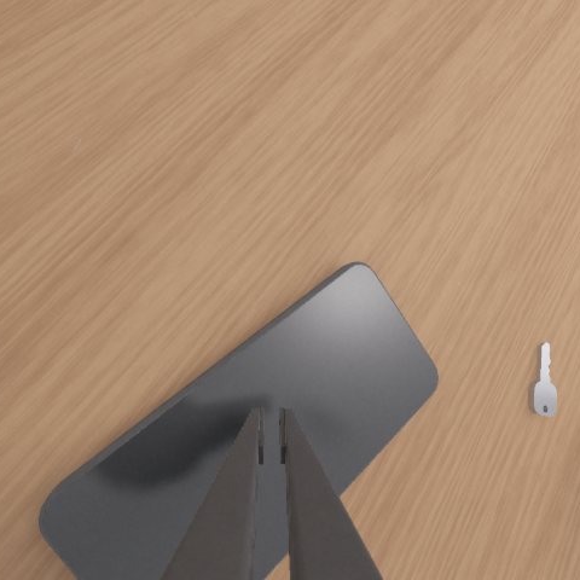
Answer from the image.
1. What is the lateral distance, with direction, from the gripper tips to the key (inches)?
6 in right.
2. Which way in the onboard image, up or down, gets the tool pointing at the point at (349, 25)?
Up.
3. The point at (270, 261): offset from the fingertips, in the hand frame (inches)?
0 in left / 2 in up / 2 in forward.
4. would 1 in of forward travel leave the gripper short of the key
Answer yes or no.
Yes.
